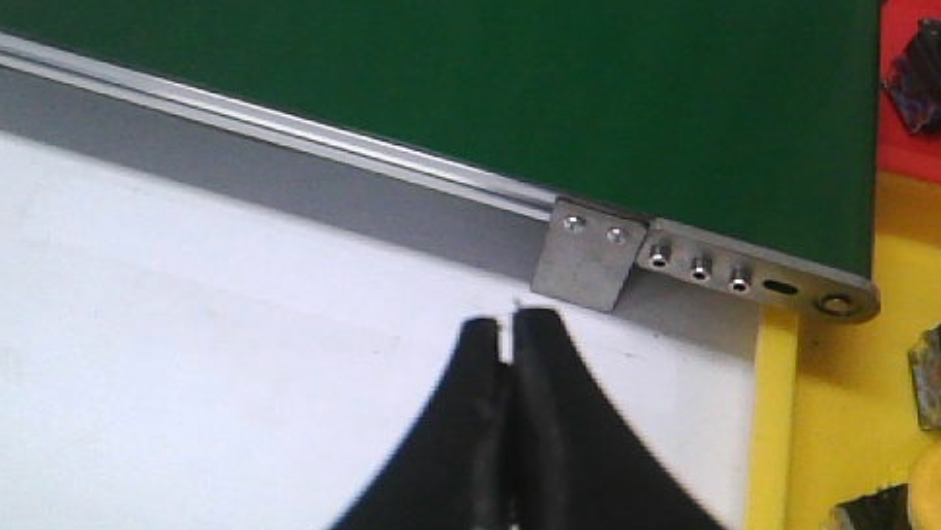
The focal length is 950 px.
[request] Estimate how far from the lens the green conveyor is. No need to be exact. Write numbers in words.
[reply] Fourteen inches.
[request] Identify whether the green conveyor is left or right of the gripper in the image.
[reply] Left.
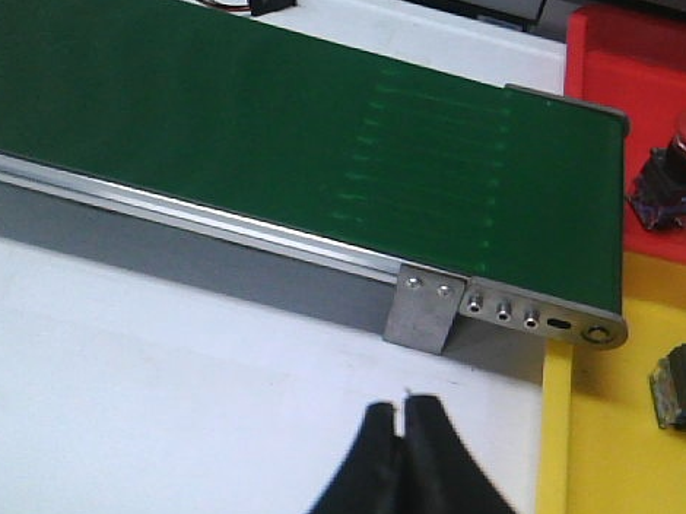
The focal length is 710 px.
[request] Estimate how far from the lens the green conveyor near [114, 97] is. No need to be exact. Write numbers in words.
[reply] Fifteen inches.
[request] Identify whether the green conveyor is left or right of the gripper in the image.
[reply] Left.
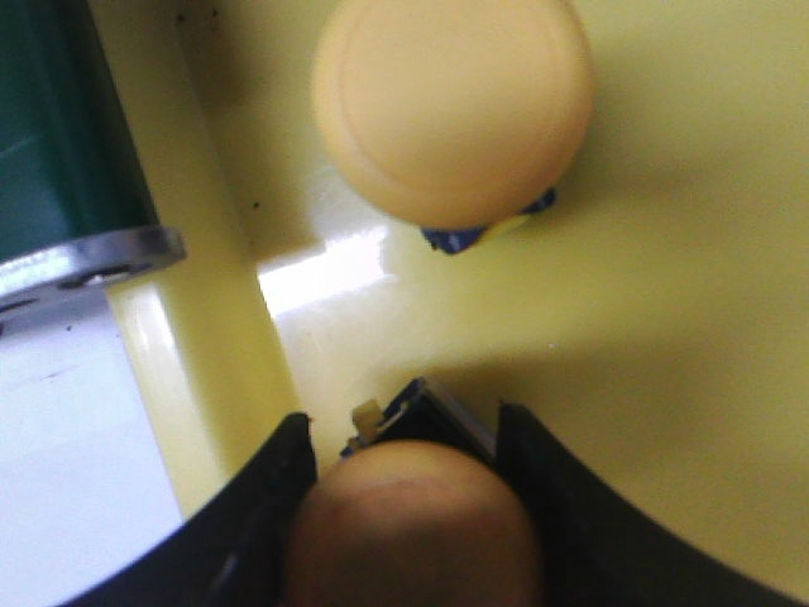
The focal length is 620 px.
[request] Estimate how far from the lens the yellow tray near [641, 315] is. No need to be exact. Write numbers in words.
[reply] Six inches.
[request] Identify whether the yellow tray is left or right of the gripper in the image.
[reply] Right.
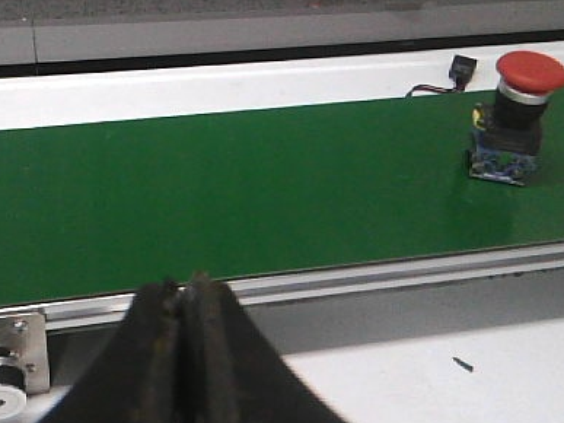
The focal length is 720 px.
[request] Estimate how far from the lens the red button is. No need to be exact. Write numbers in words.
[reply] Seventeen inches.
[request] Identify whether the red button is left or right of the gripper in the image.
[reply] Right.
